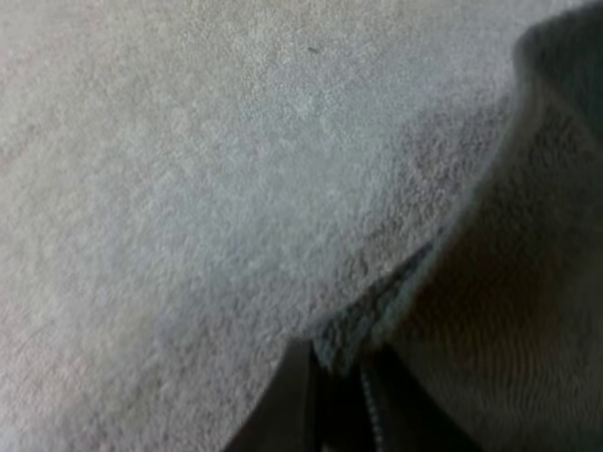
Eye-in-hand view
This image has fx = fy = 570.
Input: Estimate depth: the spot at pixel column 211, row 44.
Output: Depth: 0.282 m.
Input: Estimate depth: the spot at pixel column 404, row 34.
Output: Depth: 0.270 m.
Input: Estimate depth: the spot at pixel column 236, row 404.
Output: Depth: 0.221 m.
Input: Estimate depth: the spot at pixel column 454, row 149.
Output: Depth: 0.252 m.
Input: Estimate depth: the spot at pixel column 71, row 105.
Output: Depth: 0.285 m.
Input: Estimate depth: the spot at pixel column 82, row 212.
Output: Depth: 0.268 m.
